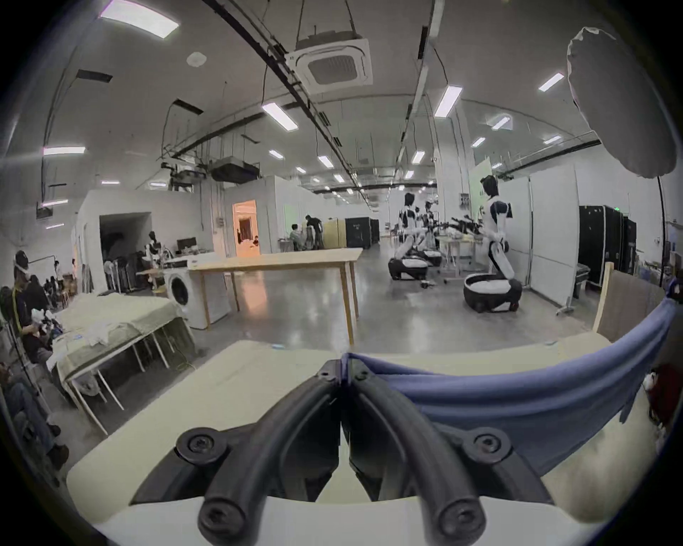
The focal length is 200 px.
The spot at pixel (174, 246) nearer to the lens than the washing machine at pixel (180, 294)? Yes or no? No
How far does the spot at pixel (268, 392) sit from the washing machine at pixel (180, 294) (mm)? 2146 millimeters
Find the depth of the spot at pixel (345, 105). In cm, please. 495.1 centimeters
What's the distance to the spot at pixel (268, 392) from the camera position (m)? 0.570 meters
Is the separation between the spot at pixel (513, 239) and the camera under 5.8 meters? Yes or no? Yes
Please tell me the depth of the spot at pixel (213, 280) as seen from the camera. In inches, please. 83.5 inches
